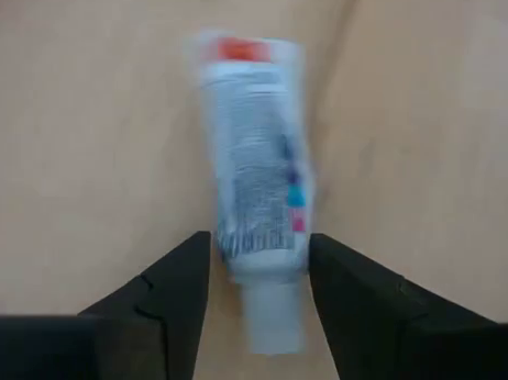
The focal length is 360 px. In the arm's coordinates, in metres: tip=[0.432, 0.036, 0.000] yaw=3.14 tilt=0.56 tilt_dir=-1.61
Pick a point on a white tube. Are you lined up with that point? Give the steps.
White tube: pixel (255, 193)
Going straight down, the gripper lands at: (267, 244)
Offset right in the image ≈ -0.004 m
Offset up in the image ≈ 0.014 m
Image right, in the arm's axes = (cos(yaw), sin(yaw)) = (cos(3.14), sin(3.14)) = (-1.000, 0.002)
Image up, in the arm's axes = (-sin(yaw), cos(yaw)) = (-0.002, -1.000)
Move = offset right × image right + offset up × image up = -0.004 × (-1.000, 0.002) + 0.014 × (-0.002, -1.000) = (0.004, -0.014) m
Target = tip + move = (0.432, 0.036) + (0.004, -0.014) = (0.436, 0.022) m
Length of the move = √(0.004² + (-0.014)²) = 0.015 m
Lined up (within 0.02 m)? 0.015 < 0.02, so yes
